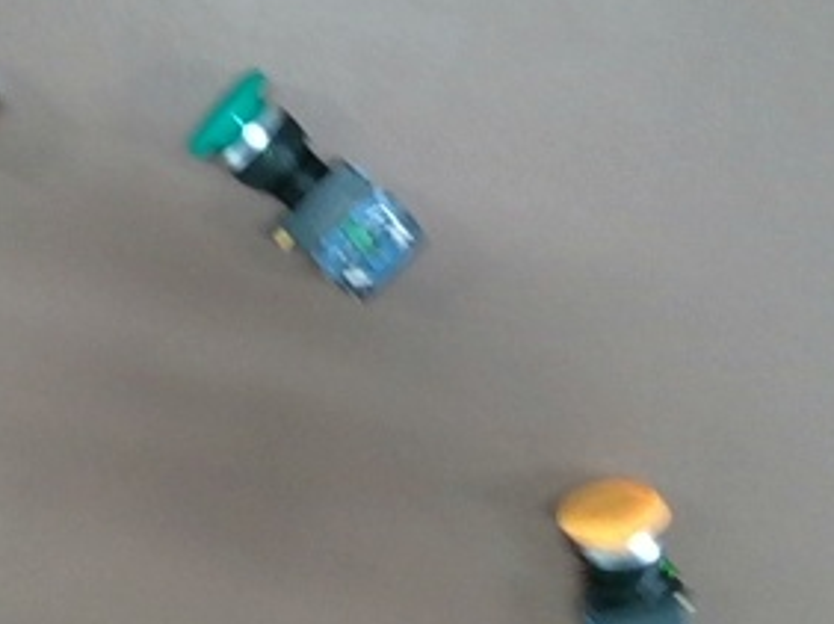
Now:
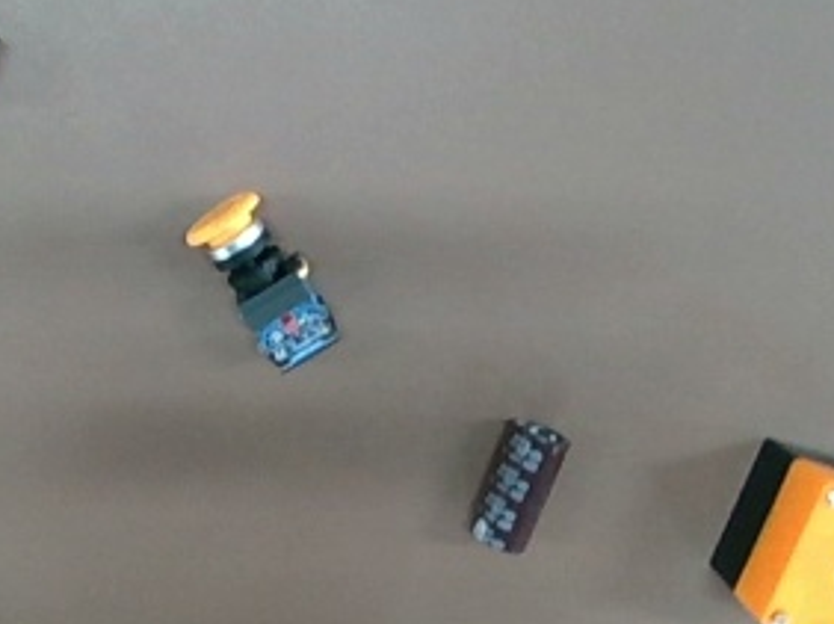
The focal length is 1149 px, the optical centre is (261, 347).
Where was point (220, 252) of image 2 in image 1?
[601, 556]
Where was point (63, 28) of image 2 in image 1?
[494, 237]
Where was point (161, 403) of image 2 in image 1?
out of view
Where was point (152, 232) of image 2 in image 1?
[507, 492]
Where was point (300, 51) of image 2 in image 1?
[754, 342]
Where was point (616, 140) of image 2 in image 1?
out of view
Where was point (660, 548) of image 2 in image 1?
out of view
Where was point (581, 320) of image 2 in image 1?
out of view
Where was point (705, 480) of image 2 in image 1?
out of view
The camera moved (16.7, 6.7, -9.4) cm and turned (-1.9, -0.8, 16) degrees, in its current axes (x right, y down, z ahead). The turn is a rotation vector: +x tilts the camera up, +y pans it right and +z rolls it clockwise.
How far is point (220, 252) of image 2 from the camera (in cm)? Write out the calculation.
In image 1: (601, 556)
Lens distortion: small
Without the rotation = (601, 556) rotated by (1.9, 0.8, -16) degrees = (656, 414)
Disparity in x = 656 - 220 = 436 px
Pixels from centre = 656 - 261 = 395 px
Depth = (focal length * move right - pixels from centre * move ahead) / disparity = (1149 * 16.7 - 395 * (-9.4)) / 436 = (19188.3 - (-3713)) / 436 = 22901.3 / 436 = 52.5 cm
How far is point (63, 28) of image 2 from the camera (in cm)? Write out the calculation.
In image 1: (494, 237)
Lens distortion: small
Without the rotation = (494, 237) rotated by (1.9, 0.8, -16) degrees = (467, 136)
Disparity in x = 467 - 63 = 404 px
Pixels from centre = 467 - 261 = 206 px
Depth = (focal length * move right - pixels from centre * move ahead) / disparity = (1149 * 16.7 - 206 * (-9.4)) / 404 = (19188.3 - (-1936.4)) / 404 = 21124.7 / 404 = 52.3 cm
